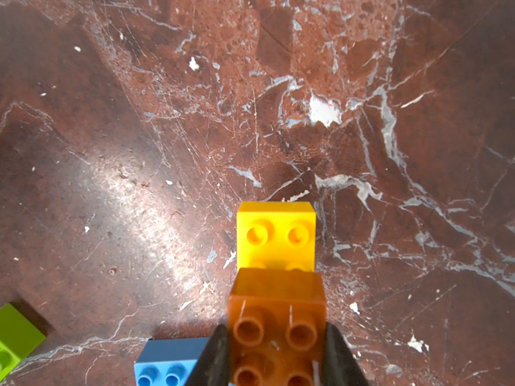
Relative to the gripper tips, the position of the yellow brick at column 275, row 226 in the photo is higher.
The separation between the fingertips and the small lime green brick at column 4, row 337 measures 17.6 cm.
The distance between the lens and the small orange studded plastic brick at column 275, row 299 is 8.8 cm.
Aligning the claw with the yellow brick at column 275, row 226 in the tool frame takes 0.0 cm left and 2.4 cm up.
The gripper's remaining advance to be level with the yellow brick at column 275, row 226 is 2.7 cm.
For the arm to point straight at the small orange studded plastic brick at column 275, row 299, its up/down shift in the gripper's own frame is 1.7 cm up.
